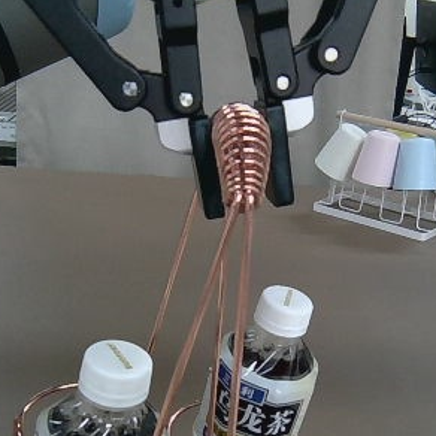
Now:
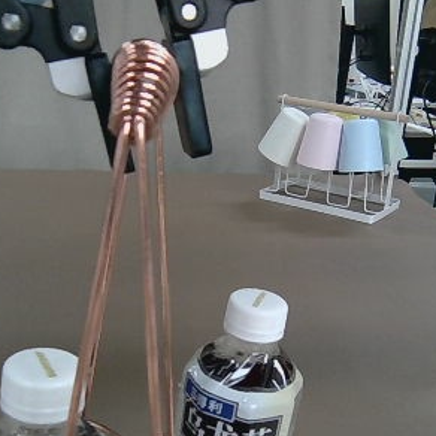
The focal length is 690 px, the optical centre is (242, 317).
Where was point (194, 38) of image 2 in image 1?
[285, 104]
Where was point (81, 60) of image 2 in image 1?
[185, 120]
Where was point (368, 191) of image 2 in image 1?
[421, 209]
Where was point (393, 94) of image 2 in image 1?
out of view
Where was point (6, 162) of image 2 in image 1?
[68, 161]
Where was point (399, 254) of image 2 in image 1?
out of view
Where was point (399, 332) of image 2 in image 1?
out of view
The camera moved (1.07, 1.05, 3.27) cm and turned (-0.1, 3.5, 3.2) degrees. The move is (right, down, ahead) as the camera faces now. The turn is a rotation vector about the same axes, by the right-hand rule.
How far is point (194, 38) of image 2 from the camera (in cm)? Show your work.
Same point in image 1: (285, 104)
Lens distortion: small
With the camera's turn undone = (285, 104) rotated by (0.1, -3.5, -3.2) degrees = (231, 102)
Disparity in y = 102 − 38 = 64 px
Pixels from centre = 102 − 317 = -215 px
Depth = (focal length × move down − pixels from centre × move ahead) / disparity = (690 × 1.05 − (-215) × 3.27) / 64 = (724.5 − (-703.05)) / 64 = 1427.55 / 64 = 22.3 cm
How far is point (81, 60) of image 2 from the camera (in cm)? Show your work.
Same point in image 1: (185, 120)
Lens distortion: small
With the camera's turn undone = (185, 120) rotated by (0.1, -3.5, -3.2) degrees = (131, 122)
Disparity in y = 122 − 60 = 62 px
Pixels from centre = 122 − 317 = -195 px
Depth = (focal length × move down − pixels from centre × move ahead) / disparity = (690 × 1.05 − (-195) × 3.27) / 62 = (724.5 − (-637.65)) / 62 = 1362.15 / 62 = 22.0 cm
